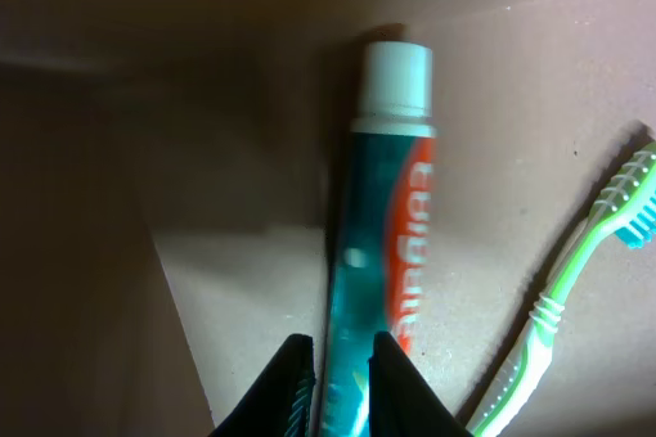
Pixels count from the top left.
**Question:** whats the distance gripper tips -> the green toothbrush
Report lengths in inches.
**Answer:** Approx. 4.1 inches.

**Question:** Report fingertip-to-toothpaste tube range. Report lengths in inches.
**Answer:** Approx. 1.3 inches.

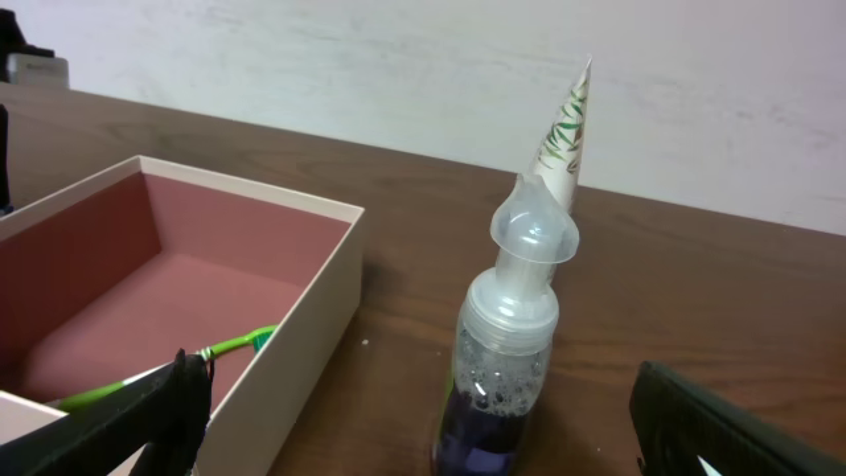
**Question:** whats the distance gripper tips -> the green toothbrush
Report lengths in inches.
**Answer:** Approx. 9.7 inches.

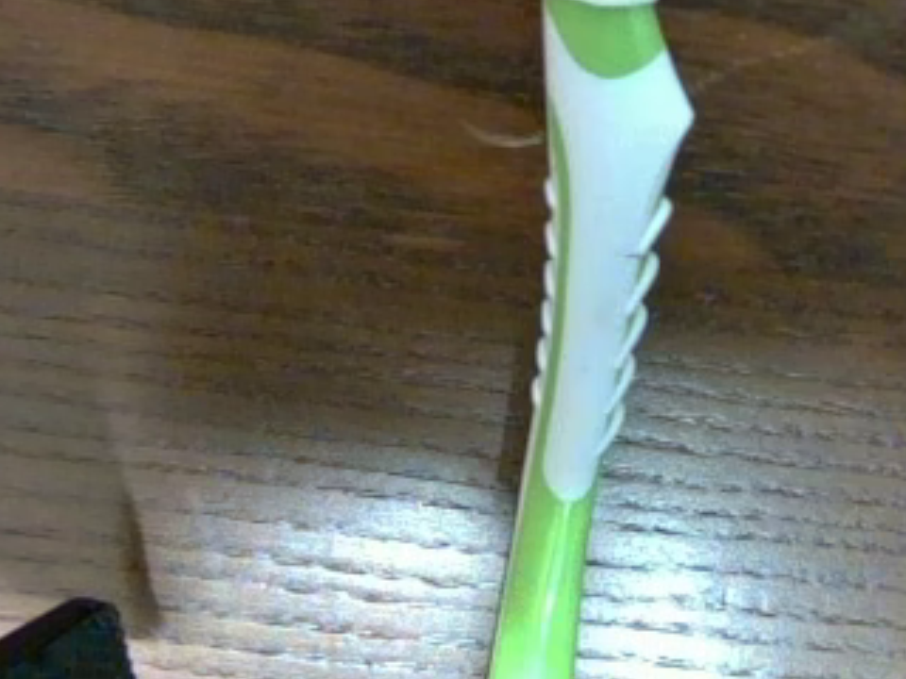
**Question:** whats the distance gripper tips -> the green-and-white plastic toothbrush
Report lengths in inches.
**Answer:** Approx. 2.1 inches.

